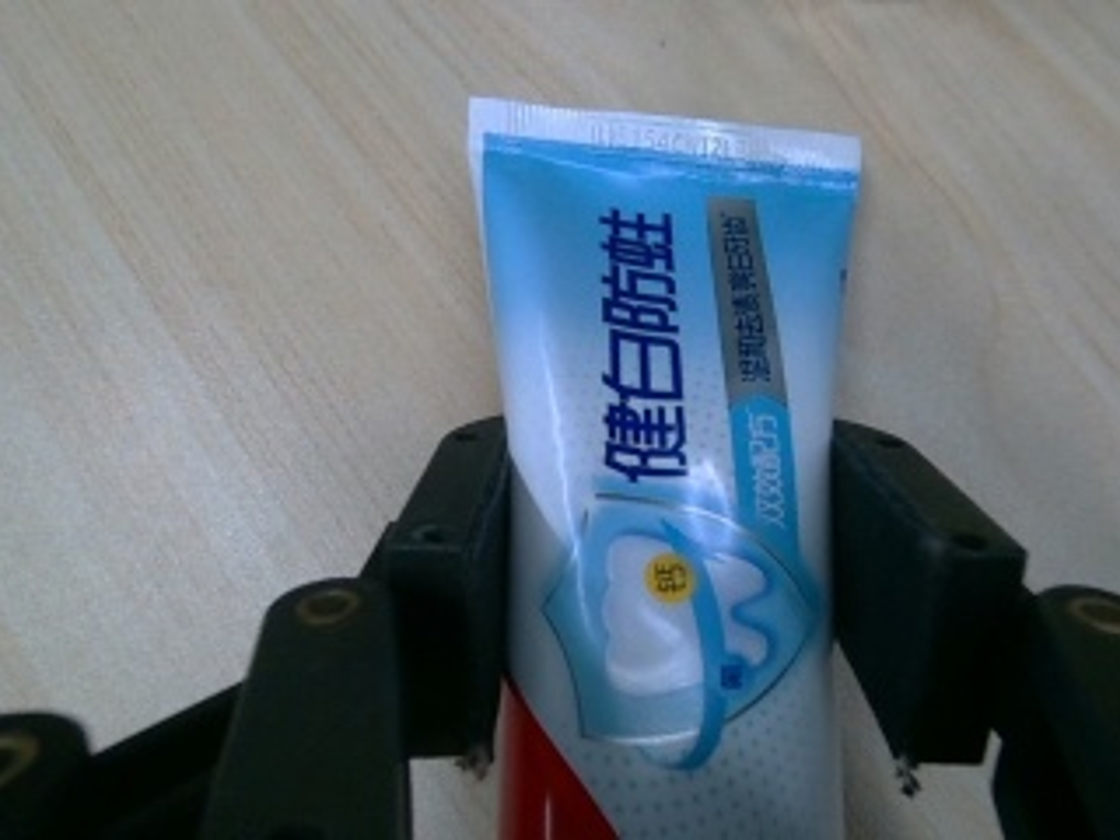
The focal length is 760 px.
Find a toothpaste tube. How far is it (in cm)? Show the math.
Pixel: (670, 222)
Opposite edges: (516, 469), (824, 469)
Size in the image = 824 - 516 = 308 px
Physical size ≈ 3.4 cm
Depth = focal length * physical size / size in the image = 760 * 3.4 / 308 = 8.4 cm
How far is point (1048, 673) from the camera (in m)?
0.062
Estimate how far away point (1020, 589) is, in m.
0.068
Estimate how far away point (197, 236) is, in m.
0.123
